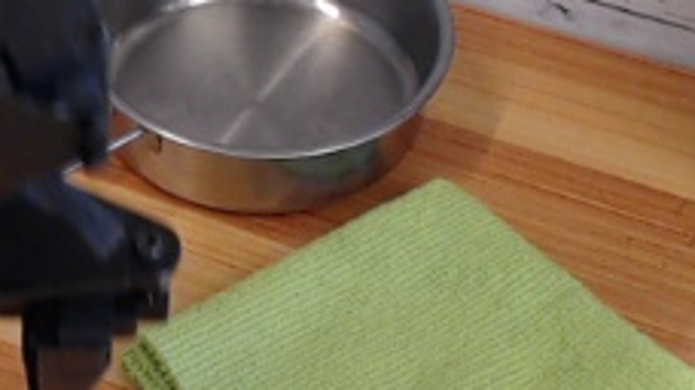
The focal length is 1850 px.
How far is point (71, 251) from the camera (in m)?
0.344
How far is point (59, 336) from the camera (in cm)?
35.4
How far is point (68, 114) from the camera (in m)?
0.271
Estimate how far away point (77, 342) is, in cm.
35.4
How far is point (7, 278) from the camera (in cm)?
34.2
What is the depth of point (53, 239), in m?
0.345
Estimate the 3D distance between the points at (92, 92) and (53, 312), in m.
0.089
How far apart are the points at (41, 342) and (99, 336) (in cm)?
1.2
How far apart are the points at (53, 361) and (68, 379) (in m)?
0.013
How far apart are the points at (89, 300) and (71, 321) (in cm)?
0.5
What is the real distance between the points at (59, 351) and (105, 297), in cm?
1.4
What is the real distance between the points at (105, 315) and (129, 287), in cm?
1.2
